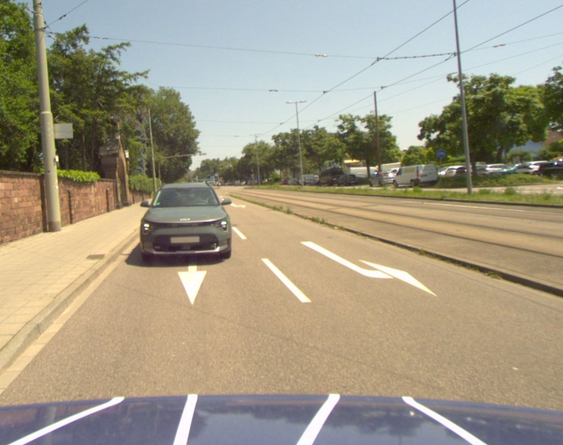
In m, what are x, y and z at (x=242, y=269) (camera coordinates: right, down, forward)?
(-0.82, 0.88, 8.07)

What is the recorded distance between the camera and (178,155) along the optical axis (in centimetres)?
6606

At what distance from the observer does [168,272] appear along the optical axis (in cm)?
773

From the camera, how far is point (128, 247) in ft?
33.3

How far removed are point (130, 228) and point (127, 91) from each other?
1528cm

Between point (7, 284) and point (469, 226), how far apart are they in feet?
38.7

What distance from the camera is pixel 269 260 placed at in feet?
29.5

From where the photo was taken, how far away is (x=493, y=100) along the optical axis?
110ft

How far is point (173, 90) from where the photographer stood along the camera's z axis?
220ft

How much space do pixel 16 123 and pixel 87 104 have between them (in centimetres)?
699

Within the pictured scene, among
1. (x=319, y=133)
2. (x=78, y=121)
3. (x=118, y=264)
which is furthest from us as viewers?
(x=319, y=133)

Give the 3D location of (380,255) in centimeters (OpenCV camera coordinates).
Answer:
(190, 66, 949)

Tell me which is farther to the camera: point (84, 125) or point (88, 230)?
point (84, 125)

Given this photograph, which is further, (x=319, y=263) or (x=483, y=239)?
(x=483, y=239)

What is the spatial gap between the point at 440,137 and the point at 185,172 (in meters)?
38.5

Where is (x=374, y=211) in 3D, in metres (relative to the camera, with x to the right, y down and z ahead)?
(3.65, -0.55, 19.03)

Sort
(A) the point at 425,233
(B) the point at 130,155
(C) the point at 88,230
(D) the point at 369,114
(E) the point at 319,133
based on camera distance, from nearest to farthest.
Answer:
1. (A) the point at 425,233
2. (C) the point at 88,230
3. (B) the point at 130,155
4. (D) the point at 369,114
5. (E) the point at 319,133

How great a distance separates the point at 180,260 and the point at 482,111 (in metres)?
32.4

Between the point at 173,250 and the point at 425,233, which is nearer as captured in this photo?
the point at 173,250

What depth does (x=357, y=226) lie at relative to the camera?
46.6 feet

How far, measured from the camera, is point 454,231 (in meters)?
12.1

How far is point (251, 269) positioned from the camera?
8.07 metres

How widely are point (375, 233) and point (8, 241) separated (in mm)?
9954
